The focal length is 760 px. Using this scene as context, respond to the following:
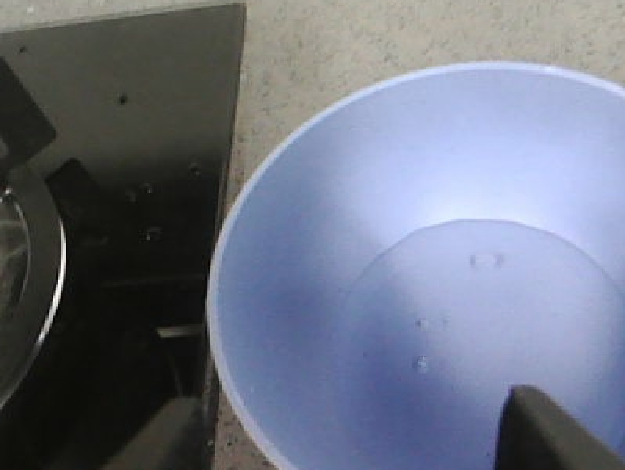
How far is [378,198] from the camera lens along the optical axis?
27.8 centimetres

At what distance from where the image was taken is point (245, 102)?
1.208ft

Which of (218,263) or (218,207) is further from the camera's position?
(218,207)

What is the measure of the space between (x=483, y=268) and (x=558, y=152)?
0.05m

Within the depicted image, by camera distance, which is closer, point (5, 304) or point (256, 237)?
point (256, 237)

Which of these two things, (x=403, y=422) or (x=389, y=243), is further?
(x=389, y=243)

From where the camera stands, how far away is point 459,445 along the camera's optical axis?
0.801 feet

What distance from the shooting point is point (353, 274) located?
0.922ft

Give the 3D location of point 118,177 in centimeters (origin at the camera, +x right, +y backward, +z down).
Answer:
(-8.6, -34.8, -2.5)

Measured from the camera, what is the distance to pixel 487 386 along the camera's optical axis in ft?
0.83

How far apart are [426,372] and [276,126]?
0.15 metres

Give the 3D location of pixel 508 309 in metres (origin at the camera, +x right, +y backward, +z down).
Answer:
(0.069, -0.267, 0.026)

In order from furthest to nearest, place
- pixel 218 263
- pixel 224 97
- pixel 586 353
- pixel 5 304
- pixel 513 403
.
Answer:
pixel 224 97
pixel 5 304
pixel 586 353
pixel 218 263
pixel 513 403

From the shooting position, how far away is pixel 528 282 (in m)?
0.27

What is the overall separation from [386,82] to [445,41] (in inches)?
4.78

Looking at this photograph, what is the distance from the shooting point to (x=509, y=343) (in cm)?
26.0

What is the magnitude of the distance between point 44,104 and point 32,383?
0.15 meters

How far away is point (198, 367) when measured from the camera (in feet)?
0.94

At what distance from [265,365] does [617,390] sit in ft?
0.36

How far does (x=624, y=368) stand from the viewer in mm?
240

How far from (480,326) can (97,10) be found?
288 millimetres

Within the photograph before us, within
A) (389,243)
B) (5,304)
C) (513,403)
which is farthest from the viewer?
(5,304)

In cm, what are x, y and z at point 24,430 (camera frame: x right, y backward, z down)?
(-10.5, -28.9, 7.2)
